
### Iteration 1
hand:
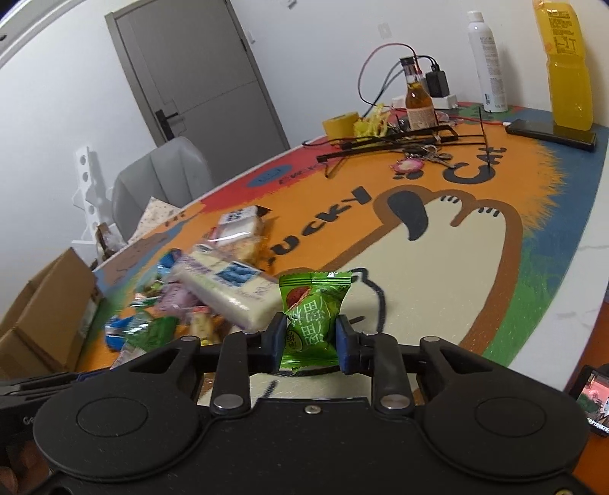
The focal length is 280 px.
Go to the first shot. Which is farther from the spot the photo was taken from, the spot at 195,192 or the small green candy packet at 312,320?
the spot at 195,192
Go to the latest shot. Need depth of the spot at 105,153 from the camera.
4.9 ft

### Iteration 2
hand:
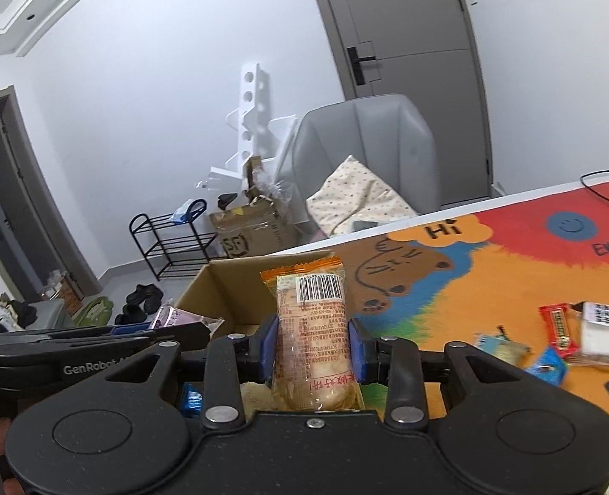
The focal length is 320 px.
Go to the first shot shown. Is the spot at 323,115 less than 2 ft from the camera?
no
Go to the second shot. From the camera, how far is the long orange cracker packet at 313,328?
0.4 ft
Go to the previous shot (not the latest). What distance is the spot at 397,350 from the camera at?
0.3 ft
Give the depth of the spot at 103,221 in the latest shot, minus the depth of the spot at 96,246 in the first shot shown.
2.6 ft
